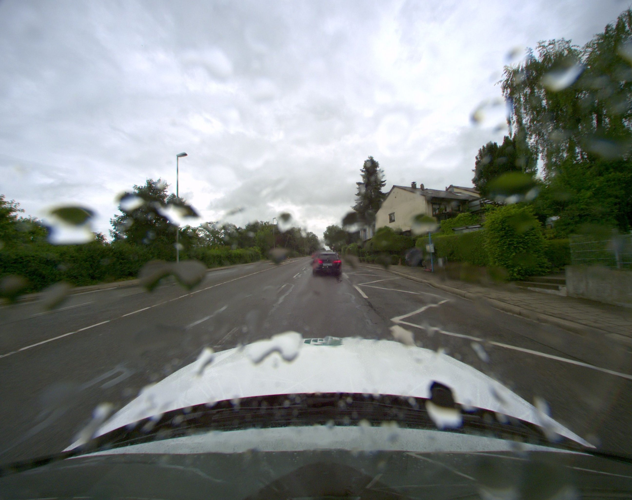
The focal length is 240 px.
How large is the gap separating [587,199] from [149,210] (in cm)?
2657

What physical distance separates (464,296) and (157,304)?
959 cm

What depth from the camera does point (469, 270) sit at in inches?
421

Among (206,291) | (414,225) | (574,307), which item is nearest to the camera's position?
(574,307)

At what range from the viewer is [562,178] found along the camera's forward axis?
37.1ft

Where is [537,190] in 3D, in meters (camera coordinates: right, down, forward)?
(10.64, -2.83, 11.62)

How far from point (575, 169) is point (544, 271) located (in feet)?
20.1

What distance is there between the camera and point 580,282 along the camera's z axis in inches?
236

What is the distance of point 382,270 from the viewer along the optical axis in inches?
685

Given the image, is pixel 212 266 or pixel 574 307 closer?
pixel 574 307

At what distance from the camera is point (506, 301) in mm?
6097

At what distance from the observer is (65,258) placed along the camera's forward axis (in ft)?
42.4

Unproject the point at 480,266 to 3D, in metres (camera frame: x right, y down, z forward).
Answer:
(6.85, 0.74, 10.08)

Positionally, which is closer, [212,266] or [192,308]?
[192,308]

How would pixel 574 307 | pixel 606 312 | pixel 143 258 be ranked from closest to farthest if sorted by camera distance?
pixel 606 312 → pixel 574 307 → pixel 143 258

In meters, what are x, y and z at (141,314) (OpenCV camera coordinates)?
(-4.45, 1.62, 5.89)

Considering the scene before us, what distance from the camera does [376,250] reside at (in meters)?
25.2

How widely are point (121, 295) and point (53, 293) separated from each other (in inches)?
179

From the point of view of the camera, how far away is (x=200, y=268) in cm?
2596

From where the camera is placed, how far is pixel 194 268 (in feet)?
81.0

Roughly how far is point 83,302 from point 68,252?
7.45 meters

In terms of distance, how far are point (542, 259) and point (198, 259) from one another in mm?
27086

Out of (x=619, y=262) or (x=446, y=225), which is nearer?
(x=619, y=262)
